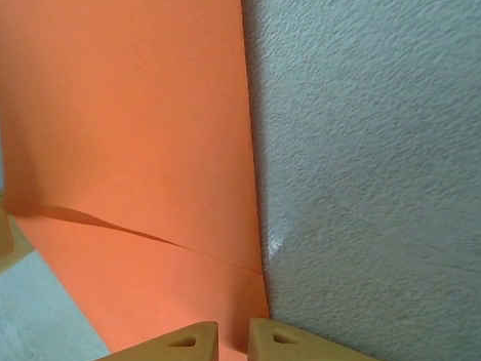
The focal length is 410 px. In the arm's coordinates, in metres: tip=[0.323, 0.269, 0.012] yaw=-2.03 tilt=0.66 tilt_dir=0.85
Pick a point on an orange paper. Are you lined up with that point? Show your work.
Orange paper: pixel (115, 45)
Where the gripper would land, going straight down: (241, 334)
Error right in the picture ≈ -0.035 m
Error up in the picture ≈ 0.064 m
Picture right, in the arm's axes = (cos(yaw), sin(yaw)) = (cos(-2.03), sin(-2.03)) = (-0.443, -0.896)
Picture up, in the arm's axes = (-sin(yaw), cos(yaw)) = (0.896, -0.443)
Move = error right × picture right + error up × picture up = -0.035 × (-0.443, -0.896) + 0.064 × (0.896, -0.443) = (0.073, 0.003) m
New position = tip + move = (0.323, 0.269) + (0.073, 0.003) = (0.396, 0.272) m
Distance to move = √(0.073² + 0.003²) = 0.073 m
Lined up (within 0.02 m)? 0.073 ≥ 0.02, so no
